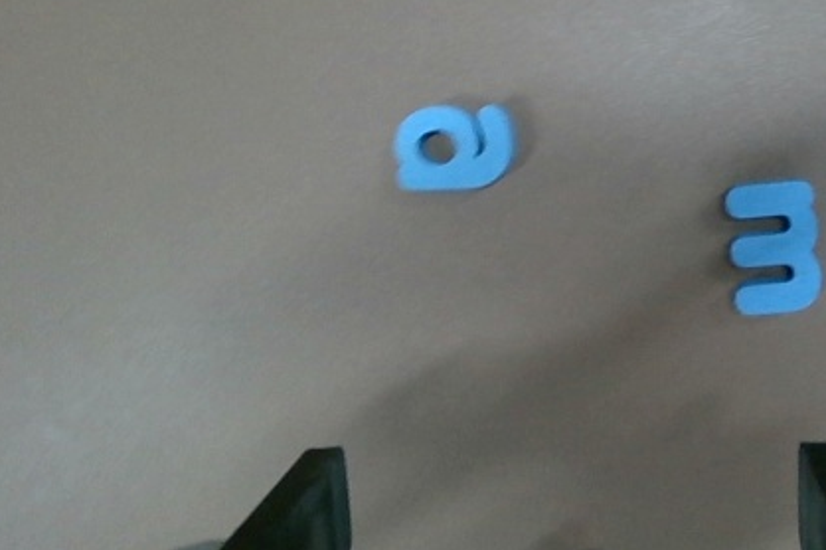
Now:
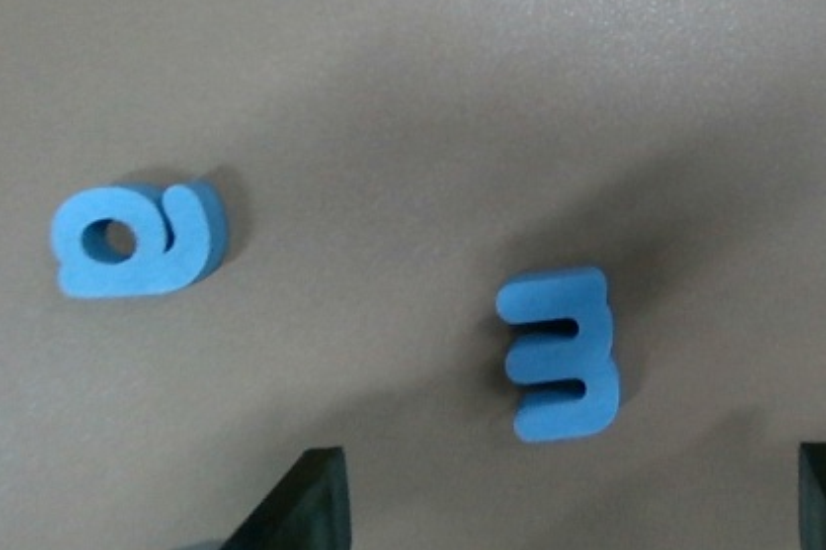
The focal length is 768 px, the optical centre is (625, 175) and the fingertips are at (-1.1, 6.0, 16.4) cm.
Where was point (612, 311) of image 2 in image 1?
[816, 213]
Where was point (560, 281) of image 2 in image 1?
[776, 188]
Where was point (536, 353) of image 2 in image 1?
[756, 242]
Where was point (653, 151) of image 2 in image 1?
out of view
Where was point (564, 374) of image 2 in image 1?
[777, 261]
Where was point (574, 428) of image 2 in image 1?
[784, 304]
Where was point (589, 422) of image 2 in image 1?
[797, 300]
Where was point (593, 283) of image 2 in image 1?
[802, 191]
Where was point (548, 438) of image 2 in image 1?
[763, 312]
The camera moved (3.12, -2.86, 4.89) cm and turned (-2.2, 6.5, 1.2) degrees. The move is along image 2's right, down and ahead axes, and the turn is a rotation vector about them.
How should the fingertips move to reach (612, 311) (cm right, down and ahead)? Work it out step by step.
In image 1: (816, 213)
Lens distortion: small
Without the rotation = (816, 213) rotated by (2.2, -6.5, -1.2) degrees = (726, 180)
Disparity in y = 180 - 311 = -131 px
Pixels from centre = 180 - 175 = 5 px
Depth = (focal length * move down - pixels from centre * move ahead) / disparity = (768 * (-2.86) - 5 * 4.89) / (-131) = (-2196.48 - 24.45) / (-131) = -2220.93 / (-131) = 17.0 cm
Right of the camera = (x - centre x) * depth / focal length = (612 - 625) * 17.0 / 768 = -0.3 cm
Down from the camera = (y - centre y) * depth / focal length = (311 - 175) * 17.0 / 768 = 3.0 cm
Offset = (right, down, depth) - fingertips = (-0.3, 3.0, 17.0) - (-1.1, 6.0, 16.4) = (0.8, -3.0, 0.6) cm
Between the fingers? no
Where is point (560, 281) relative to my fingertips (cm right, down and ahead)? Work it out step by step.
In image 1: (776, 188)
Lens distortion: small
Without the rotation = (776, 188) rotated by (2.2, -6.5, -1.2) degrees = (687, 156)
Disparity in x = 687 - 560 = 127 px
Pixels from centre = 687 - 625 = 62 px
Depth = (focal length * move right - pixels from centre * move ahead) / disparity = (768 * 3.12 - 62 * 4.89) / 127 = (2396.16 - 303.18) / 127 = 2092.98 / 127 = 16.5 cm
Right of the camera = (x - centre x) * depth / focal length = (560 - 625) * 16.5 / 768 = -1.4 cm
Down from the camera = (y - centre y) * depth / focal length = (281 - 175) * 16.5 / 768 = 2.3 cm
Offset = (right, down, depth) - fingertips = (-1.4, 2.3, 16.5) - (-1.1, 6.0, 16.4) = (-0.3, -3.7, 0.1) cm
Between the fingers? no
